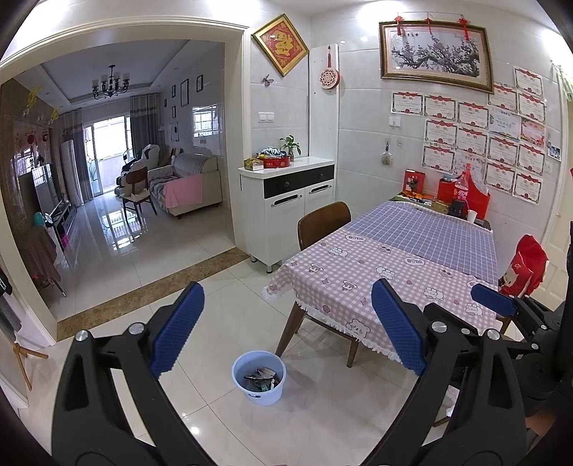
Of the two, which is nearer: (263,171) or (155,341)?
(155,341)

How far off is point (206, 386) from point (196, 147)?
3.730 meters

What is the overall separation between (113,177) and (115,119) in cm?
159.9

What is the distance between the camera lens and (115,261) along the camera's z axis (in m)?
1.897

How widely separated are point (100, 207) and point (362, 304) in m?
5.174

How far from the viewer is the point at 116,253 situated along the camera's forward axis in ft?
6.666

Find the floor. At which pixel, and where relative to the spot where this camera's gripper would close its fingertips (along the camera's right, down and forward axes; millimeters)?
(222, 304), offset (-494, 590, 1390)

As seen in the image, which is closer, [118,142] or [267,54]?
[267,54]

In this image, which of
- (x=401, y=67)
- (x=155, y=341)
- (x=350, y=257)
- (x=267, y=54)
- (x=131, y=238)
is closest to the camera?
(x=155, y=341)

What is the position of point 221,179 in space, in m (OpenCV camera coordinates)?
(-1.016, -0.626, 3.203)

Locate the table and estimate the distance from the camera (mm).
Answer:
[394,272], 741 mm

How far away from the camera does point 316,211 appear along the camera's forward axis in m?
1.095

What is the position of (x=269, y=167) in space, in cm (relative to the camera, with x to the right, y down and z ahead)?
(-14.4, -40.7, 165.8)

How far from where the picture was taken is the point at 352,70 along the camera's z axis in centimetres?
160.6

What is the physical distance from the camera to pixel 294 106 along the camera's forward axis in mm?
1921

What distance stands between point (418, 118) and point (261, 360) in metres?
1.946

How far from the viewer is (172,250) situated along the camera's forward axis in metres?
2.185

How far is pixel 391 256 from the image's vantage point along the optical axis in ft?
2.758

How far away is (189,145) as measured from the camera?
3.795 m
